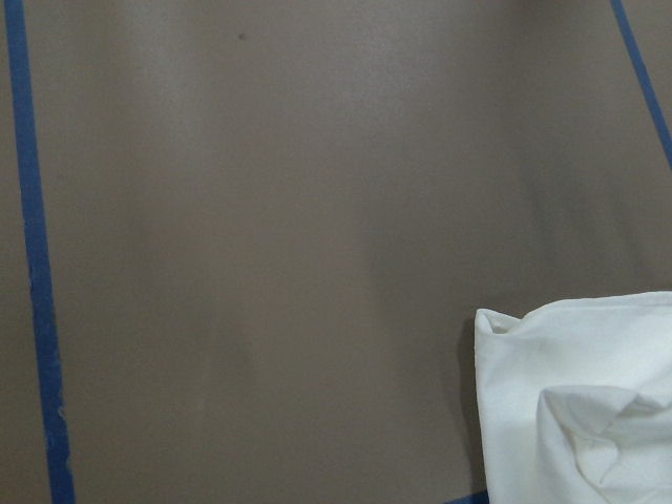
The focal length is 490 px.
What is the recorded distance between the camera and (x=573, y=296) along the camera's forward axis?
300mm

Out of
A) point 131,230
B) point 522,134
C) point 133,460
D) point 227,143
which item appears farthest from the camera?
point 522,134

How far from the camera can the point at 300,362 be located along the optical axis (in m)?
0.260

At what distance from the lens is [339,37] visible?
31.0 cm

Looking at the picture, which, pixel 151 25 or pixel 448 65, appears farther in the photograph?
pixel 448 65

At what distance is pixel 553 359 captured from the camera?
27.6 cm

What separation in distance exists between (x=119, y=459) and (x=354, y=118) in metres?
0.225

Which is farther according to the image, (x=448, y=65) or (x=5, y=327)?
(x=448, y=65)

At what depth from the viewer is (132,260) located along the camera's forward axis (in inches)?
10.07

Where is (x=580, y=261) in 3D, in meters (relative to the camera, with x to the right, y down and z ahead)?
(0.153, 0.004, 0.306)

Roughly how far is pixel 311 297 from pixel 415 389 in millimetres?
76

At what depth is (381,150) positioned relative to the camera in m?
0.297

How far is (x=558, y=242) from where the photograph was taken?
30.6 cm

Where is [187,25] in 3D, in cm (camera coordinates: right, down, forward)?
(-8.9, -13.7, 29.2)

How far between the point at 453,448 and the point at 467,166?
16.7cm

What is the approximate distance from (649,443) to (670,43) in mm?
291

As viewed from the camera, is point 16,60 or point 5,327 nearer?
point 5,327

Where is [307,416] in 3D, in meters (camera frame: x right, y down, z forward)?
(-0.015, 0.084, 0.255)

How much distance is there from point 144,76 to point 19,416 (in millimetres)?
190

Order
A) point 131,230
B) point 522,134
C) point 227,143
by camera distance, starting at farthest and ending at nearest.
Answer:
1. point 522,134
2. point 227,143
3. point 131,230

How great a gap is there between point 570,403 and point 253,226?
19.8 centimetres

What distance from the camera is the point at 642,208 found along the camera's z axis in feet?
1.066

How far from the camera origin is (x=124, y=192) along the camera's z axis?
263mm
